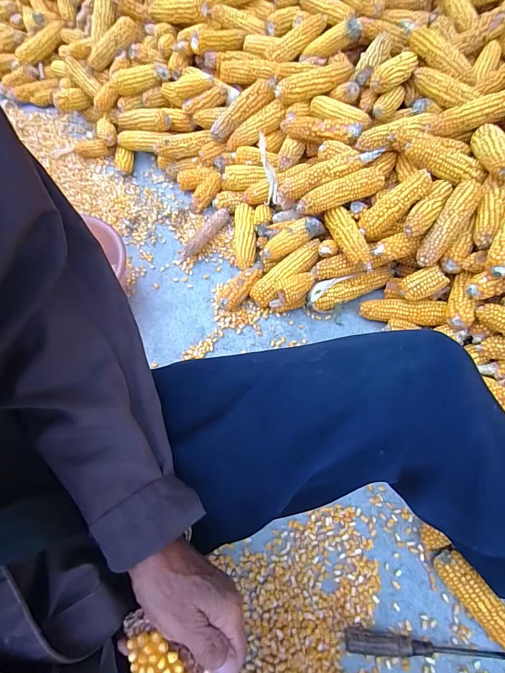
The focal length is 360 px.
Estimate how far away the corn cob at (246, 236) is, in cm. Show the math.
Endpoints: (244, 203), (244, 269)
Actual size ≈ 15.2 cm
Size in pixels = 269 - 203 = 66 px
Distance from the camera = focal length · actual size / size in pixels = 360 · 15.2 / 66 = 82.9 cm
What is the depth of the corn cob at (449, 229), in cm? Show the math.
Endpoints: (476, 181), (424, 267)
Actual size ≈ 18.6 cm
Size in pixels = √((476 - 424)² + (267 - 181)²) = 100 px
Distance from the camera = focal length · actual size / size in pixels = 360 · 18.6 / 100 = 67.0 cm
